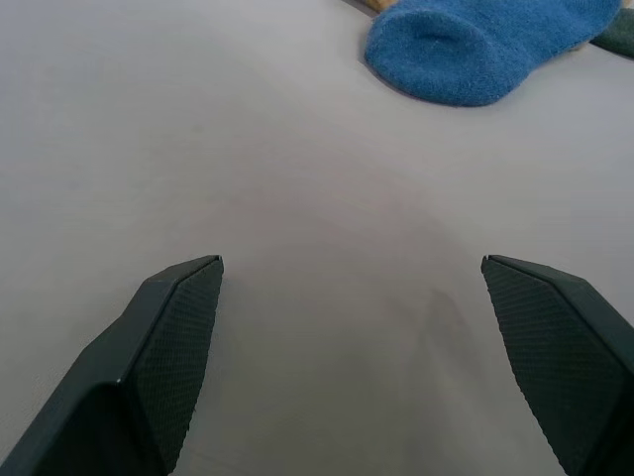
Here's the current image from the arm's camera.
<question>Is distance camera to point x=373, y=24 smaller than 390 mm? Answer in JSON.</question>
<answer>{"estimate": true}</answer>
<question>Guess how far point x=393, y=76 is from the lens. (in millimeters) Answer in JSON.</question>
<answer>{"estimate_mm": 177}</answer>
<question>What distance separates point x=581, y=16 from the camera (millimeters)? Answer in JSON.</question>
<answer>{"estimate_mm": 229}</answer>
